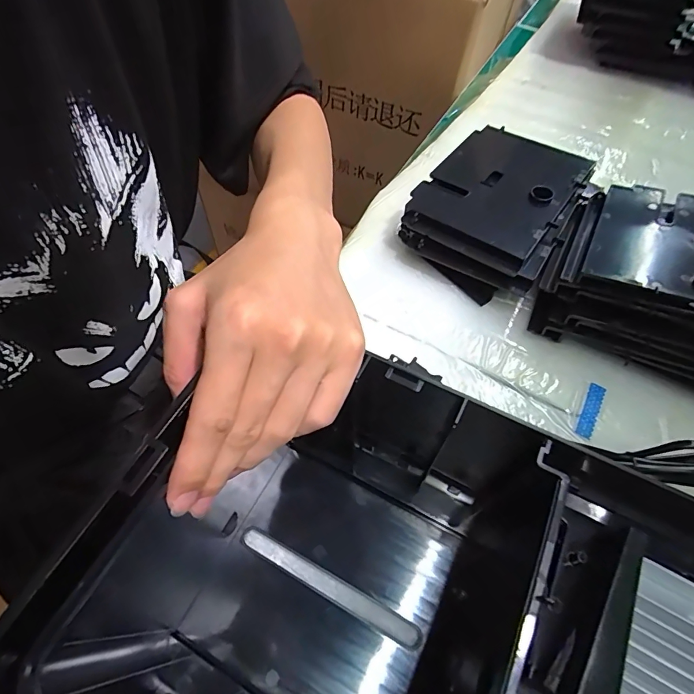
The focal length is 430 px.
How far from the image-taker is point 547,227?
37.9 cm

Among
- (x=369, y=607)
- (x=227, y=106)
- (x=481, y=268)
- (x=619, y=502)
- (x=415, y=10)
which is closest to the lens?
(x=619, y=502)

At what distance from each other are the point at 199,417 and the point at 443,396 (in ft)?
0.541

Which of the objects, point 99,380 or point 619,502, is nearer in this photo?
point 619,502

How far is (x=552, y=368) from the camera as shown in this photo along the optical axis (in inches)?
14.16

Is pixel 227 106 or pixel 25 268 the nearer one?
pixel 25 268

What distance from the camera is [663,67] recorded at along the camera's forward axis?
613mm

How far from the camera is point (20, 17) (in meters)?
0.167

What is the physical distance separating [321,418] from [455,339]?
0.215 metres

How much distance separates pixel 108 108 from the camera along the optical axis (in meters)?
0.217

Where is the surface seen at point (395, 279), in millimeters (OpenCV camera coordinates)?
(47, -65, 417)

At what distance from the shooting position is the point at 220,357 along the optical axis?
0.552 feet

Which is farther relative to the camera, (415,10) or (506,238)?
(415,10)

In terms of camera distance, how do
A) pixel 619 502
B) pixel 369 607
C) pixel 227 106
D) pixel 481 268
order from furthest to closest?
pixel 481 268 > pixel 227 106 > pixel 369 607 > pixel 619 502

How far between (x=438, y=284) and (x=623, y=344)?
0.159 metres

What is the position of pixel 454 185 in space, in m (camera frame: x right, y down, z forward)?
(0.104, -0.157, 0.417)

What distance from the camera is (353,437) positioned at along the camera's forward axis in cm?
30.9

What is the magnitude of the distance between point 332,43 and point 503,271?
502 mm

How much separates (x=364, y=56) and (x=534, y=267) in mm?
460

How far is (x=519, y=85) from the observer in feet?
1.962

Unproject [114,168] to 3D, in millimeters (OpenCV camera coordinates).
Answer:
(-126, -97, 233)

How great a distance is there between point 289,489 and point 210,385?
16.0 centimetres

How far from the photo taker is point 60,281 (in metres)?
0.232
